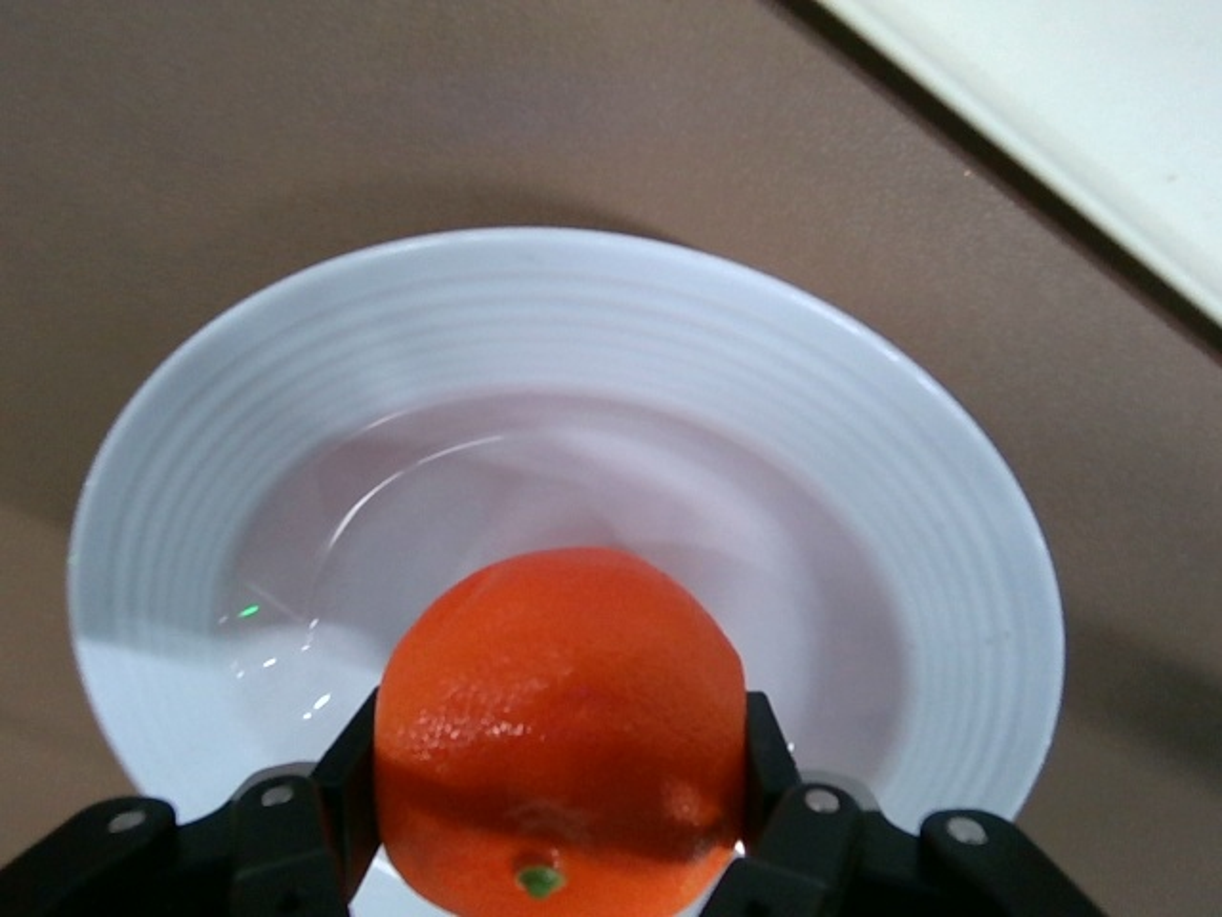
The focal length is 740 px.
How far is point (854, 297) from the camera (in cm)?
15.3
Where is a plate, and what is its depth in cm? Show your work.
Position in the image: (575, 383)
Opposite edges: (75, 520), (1041, 533)
Size in pixels = sqrt((1041 - 75)**2 + (533 - 520)**2) = 966 px
Real size ~ 19.6 cm
Distance = focal length * real size / size in pixels = 740 * 19.6 / 966 = 15.0 cm
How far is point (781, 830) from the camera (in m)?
0.11
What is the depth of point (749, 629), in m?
0.18
